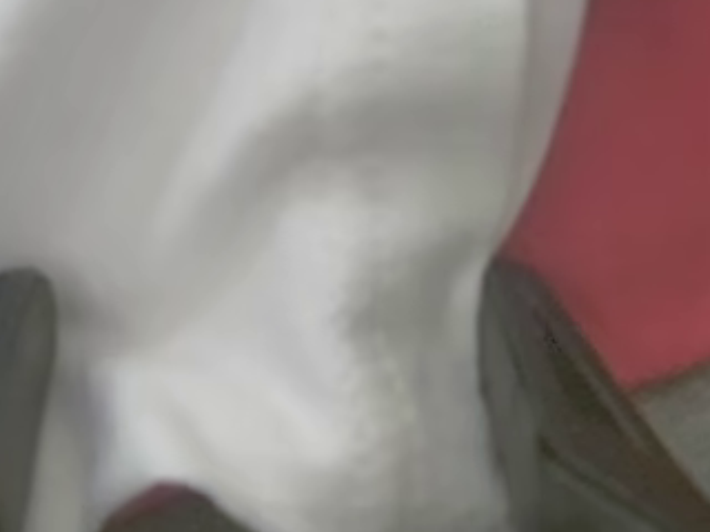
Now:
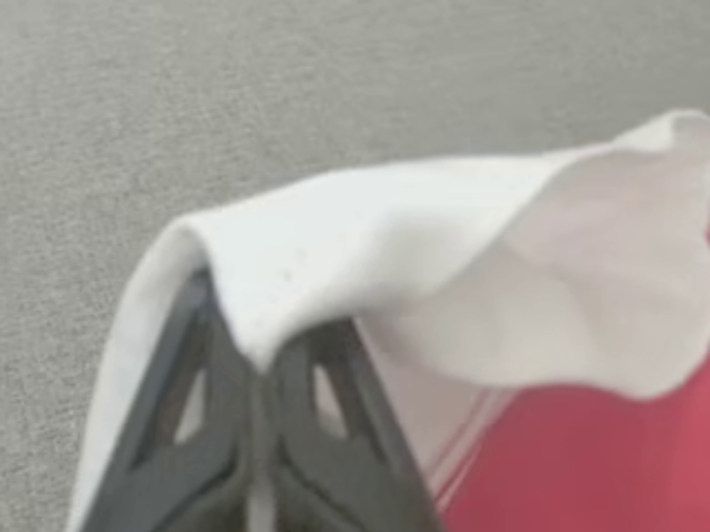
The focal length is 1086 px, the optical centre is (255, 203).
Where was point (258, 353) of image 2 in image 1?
moved
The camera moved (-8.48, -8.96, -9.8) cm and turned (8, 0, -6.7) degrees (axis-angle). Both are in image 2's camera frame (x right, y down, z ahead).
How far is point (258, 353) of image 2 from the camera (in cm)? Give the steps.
Match in image 1: it moved, so can't triangulate
Depth ≈ 8.8 cm
